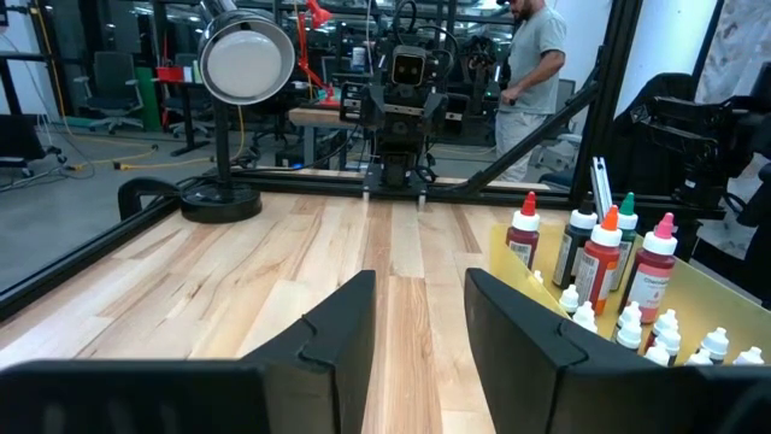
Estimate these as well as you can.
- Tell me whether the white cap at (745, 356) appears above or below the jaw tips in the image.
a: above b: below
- b
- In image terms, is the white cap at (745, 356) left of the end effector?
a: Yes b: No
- b
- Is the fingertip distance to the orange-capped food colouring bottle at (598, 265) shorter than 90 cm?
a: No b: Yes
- b
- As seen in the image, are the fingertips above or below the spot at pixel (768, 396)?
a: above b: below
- a
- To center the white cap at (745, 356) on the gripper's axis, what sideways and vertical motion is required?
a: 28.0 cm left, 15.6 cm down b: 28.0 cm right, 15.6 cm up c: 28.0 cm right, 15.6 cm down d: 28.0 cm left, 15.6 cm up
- c
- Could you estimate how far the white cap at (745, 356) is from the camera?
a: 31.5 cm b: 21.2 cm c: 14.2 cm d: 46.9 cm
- a
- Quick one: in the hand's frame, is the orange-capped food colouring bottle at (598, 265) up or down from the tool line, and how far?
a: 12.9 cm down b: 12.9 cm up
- a
